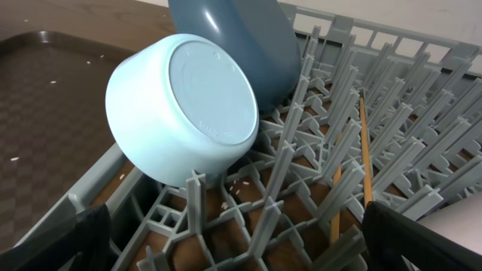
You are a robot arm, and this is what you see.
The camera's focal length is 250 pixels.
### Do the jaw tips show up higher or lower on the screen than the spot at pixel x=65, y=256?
Higher.

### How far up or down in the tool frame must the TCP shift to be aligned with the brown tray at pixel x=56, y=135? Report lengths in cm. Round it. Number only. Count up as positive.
-5

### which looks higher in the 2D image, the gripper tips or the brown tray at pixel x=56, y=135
The brown tray at pixel x=56, y=135.

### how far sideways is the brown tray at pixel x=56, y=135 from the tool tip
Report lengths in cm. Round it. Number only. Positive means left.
21

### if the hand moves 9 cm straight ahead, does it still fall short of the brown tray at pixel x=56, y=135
Yes.

